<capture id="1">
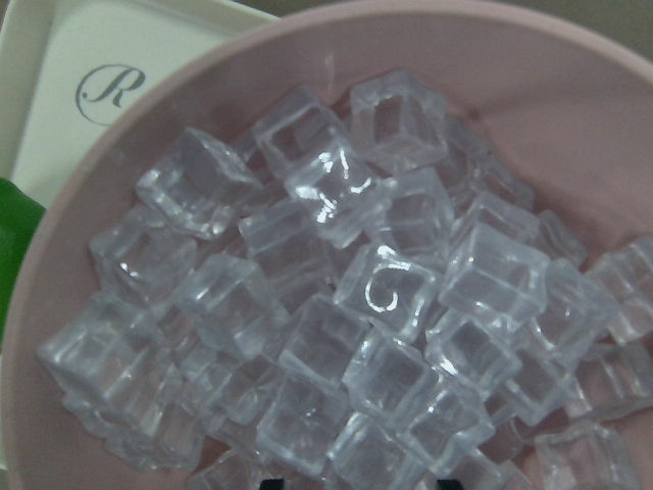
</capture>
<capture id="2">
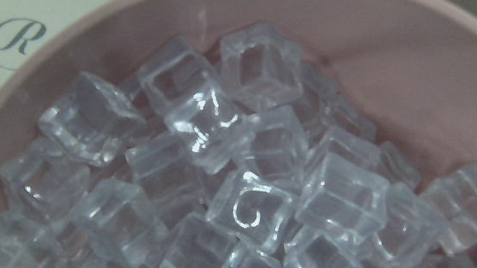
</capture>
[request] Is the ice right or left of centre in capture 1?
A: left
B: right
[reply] A
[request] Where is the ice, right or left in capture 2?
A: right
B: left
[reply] B
